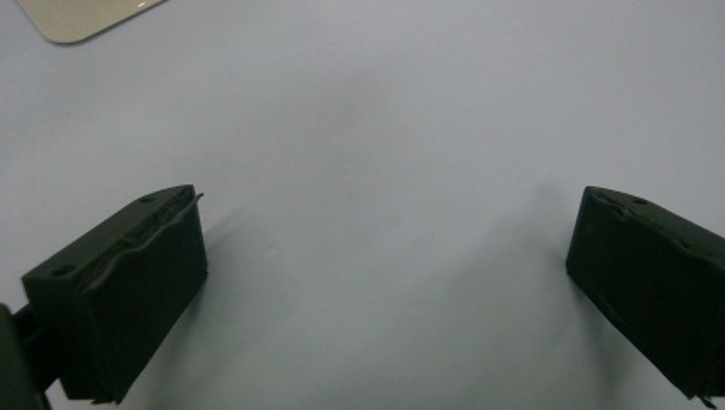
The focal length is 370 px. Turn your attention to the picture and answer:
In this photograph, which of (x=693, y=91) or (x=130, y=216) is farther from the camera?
(x=693, y=91)

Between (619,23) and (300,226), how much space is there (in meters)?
0.132

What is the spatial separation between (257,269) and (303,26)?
84mm

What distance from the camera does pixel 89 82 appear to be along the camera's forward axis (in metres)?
0.116

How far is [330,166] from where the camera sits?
0.105 m

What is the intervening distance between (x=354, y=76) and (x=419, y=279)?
0.220 ft

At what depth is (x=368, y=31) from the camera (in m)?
0.126

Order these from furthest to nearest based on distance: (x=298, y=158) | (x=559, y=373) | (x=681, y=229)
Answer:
(x=298, y=158) → (x=559, y=373) → (x=681, y=229)

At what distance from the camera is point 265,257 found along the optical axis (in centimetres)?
9.4

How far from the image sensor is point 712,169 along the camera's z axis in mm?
106

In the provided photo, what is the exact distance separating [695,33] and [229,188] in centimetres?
16.4

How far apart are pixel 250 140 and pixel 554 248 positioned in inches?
3.50

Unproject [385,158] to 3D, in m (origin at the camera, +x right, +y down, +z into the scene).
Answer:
(0.007, -0.013, 0.106)

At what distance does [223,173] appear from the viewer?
10.4 cm

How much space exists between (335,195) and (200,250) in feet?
0.120

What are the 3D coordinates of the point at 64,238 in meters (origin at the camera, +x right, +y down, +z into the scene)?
(-0.077, 0.009, 0.095)

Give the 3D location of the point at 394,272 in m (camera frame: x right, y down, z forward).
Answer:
(0.008, 0.017, 0.093)

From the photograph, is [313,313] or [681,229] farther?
[313,313]

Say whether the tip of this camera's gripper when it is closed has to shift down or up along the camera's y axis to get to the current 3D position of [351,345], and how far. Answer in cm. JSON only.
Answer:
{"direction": "down", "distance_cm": 2.7}

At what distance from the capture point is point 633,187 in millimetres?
103

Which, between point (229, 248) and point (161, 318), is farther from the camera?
point (229, 248)

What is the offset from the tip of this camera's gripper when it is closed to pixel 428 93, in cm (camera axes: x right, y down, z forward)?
(1.1, -4.1, 0.3)

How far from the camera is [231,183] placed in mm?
102

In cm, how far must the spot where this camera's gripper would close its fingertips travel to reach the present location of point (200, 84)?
7.5

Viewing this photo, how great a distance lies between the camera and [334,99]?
11.4 cm

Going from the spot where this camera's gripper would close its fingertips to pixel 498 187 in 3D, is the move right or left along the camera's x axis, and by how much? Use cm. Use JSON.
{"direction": "right", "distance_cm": 2.8}

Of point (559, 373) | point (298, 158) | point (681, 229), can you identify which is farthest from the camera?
point (298, 158)
